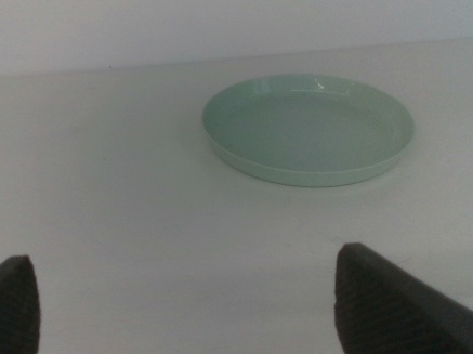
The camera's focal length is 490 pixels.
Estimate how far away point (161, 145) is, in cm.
46.3
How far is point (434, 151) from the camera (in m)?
0.425
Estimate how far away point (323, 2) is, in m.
0.600
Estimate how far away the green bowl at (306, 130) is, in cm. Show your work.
True span: about 18.3 cm
Edges: (207, 130), (412, 130)
Span in pixels = 412 - 207 = 205 px
Distance = focal length * true span / span in pixels = 490 * 18.3 / 205 = 43.7 cm
